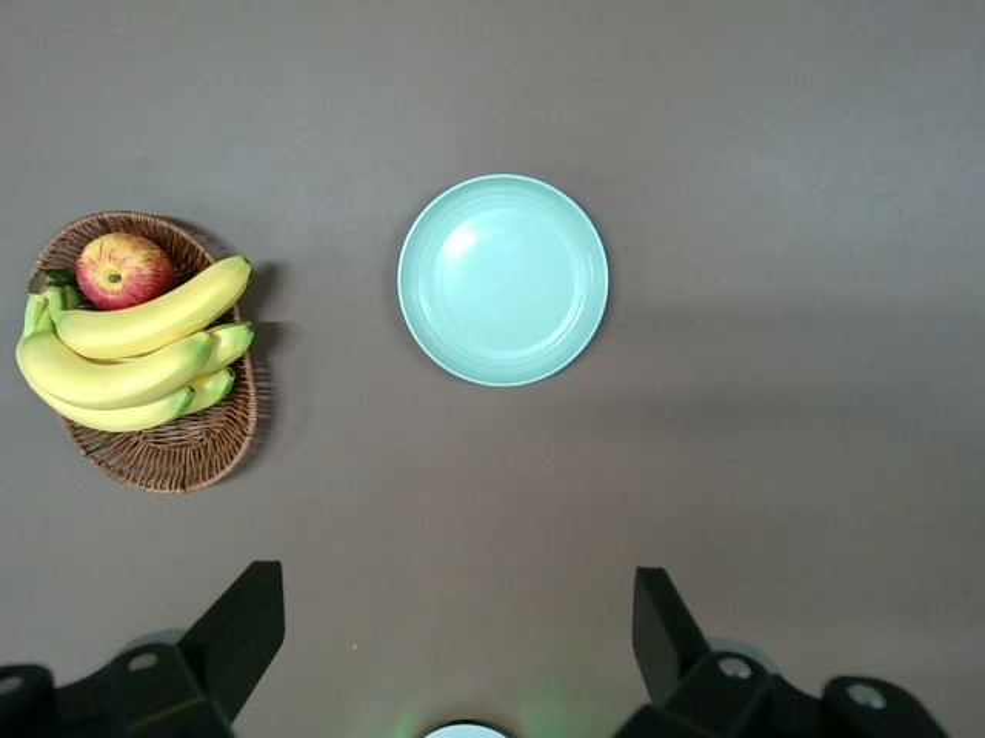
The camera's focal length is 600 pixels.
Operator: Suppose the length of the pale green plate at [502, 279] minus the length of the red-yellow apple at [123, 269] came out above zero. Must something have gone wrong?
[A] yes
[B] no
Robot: B
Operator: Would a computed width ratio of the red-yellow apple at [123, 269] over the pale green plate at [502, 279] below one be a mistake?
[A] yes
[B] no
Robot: B
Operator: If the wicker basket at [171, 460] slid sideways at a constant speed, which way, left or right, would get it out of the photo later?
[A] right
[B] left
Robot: A
